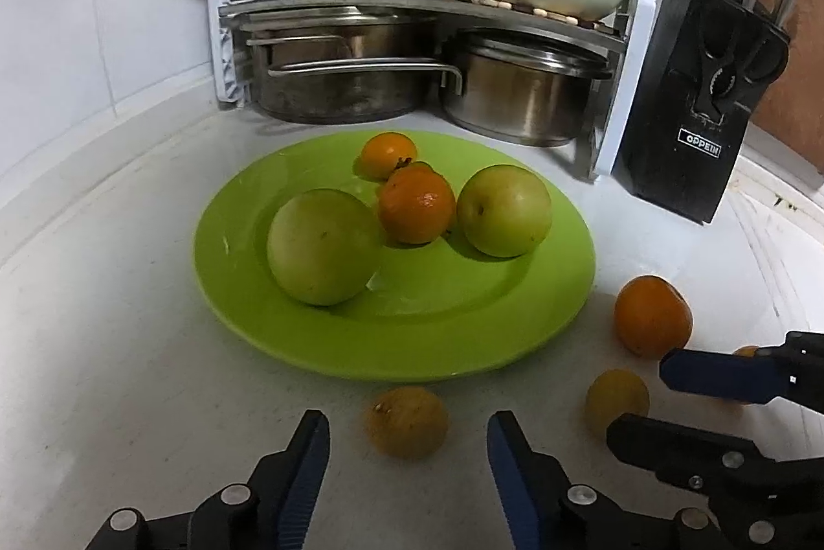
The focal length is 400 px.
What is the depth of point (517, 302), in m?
0.177
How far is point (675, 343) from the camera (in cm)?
15.5
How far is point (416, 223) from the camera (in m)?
0.194
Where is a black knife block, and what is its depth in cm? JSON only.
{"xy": [703, 105], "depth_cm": 21.7}
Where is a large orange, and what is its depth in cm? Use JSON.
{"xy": [652, 315], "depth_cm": 15.5}
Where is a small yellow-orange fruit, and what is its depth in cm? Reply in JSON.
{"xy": [406, 421], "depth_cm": 12.6}
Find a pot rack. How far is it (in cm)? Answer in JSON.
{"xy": [412, 1], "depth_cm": 23.4}
